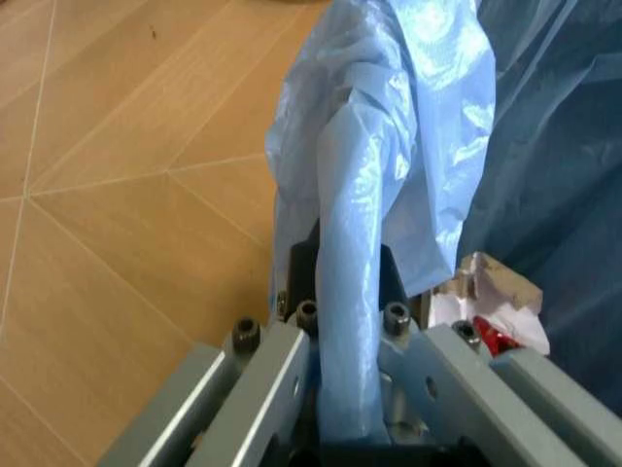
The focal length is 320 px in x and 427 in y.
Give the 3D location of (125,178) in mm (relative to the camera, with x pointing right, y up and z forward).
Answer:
(-296, 71, 506)

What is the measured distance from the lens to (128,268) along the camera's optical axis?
0.448 m

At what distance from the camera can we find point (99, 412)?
0.376 metres

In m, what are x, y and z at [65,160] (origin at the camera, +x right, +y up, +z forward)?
(-0.395, 0.093, 0.506)

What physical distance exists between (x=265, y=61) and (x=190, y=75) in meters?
0.150

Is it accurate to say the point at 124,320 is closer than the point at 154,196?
Yes

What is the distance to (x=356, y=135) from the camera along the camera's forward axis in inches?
3.73

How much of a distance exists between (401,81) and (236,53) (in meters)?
0.626

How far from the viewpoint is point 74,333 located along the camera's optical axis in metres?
0.407

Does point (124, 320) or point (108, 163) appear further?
point (108, 163)

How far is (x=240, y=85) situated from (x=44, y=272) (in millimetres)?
392

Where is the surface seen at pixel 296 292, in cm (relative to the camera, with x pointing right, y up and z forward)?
(-0.5, -1.4, 11.0)

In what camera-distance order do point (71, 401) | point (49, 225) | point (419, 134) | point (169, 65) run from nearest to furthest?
point (419, 134) → point (71, 401) → point (49, 225) → point (169, 65)

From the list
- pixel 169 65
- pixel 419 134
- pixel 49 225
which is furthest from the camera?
pixel 169 65

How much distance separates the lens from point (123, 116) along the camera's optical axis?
554mm

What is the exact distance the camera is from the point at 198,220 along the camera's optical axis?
0.491 m

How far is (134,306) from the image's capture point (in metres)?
0.428

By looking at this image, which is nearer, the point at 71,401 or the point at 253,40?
the point at 71,401

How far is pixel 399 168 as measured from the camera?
10.8cm

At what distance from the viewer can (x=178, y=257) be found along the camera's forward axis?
18.23 inches

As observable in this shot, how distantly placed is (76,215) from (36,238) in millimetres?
54

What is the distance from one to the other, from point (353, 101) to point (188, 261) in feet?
1.361

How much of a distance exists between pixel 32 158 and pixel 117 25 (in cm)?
27.5
